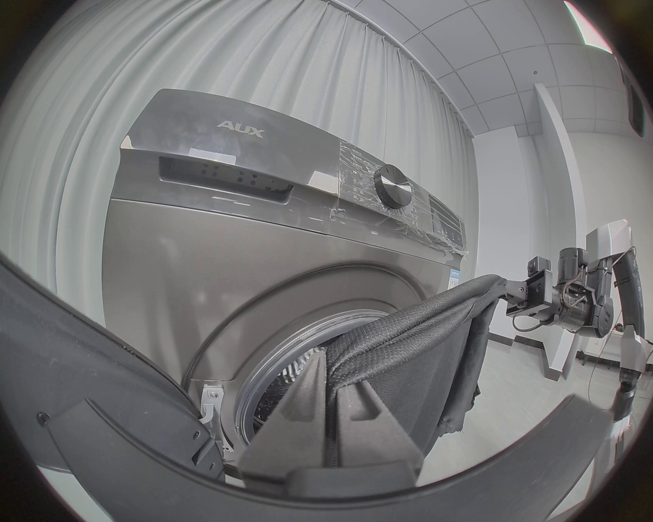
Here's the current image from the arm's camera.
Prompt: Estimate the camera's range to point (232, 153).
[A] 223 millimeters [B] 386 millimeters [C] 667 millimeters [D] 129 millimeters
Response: D

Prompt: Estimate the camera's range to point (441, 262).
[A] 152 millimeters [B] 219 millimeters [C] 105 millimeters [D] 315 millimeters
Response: D

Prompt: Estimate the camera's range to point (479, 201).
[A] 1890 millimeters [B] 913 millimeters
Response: A

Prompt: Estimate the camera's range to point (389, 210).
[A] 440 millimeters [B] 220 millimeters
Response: B

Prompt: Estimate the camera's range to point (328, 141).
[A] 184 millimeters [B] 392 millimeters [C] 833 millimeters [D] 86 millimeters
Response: A

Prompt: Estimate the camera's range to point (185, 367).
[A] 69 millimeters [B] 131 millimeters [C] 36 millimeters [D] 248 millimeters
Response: B

